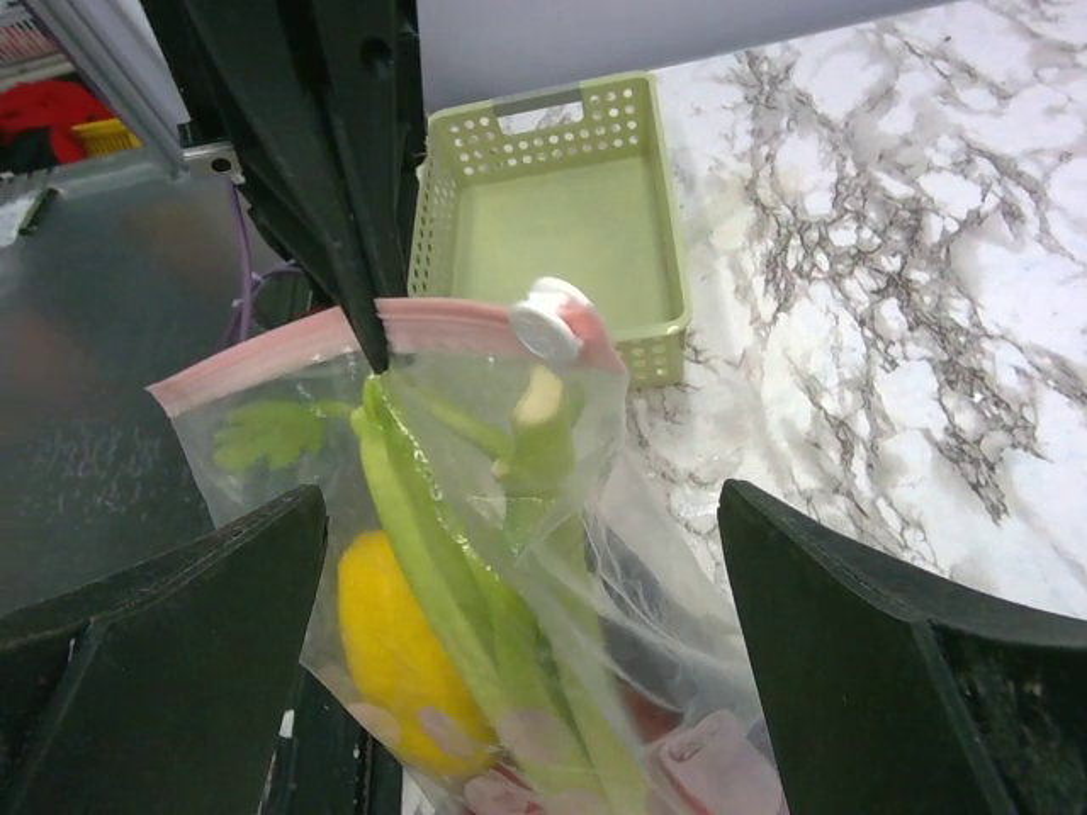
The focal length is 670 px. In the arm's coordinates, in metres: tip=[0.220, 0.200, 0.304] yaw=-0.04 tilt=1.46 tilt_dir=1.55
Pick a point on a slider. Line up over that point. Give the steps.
Slider: pixel (547, 318)
Spot straight below the gripper: (631, 716)
Error right in the picture ≈ 0.011 m (measured parallel to the ground, though from here the point appears left of the landing spot)
Error up in the picture ≈ 0.035 m
Picture right, in the arm's axes = (cos(yaw), sin(yaw)) = (cos(-0.04), sin(-0.04)) = (0.999, -0.040)
Picture up, in the arm's axes = (-sin(yaw), cos(yaw)) = (0.040, 0.999)
Move = error right · picture right + error up · picture up = 0.011 · (0.999, -0.040) + 0.035 · (0.040, 0.999) = (0.012, 0.035) m
Goal = tip + move = (0.220, 0.200) + (0.012, 0.035) = (0.232, 0.235) m
Distance to move = √(0.012² + 0.035²) = 0.037 m
Lined up already (within 0.02 m)? 0.037 ≥ 0.02, so no
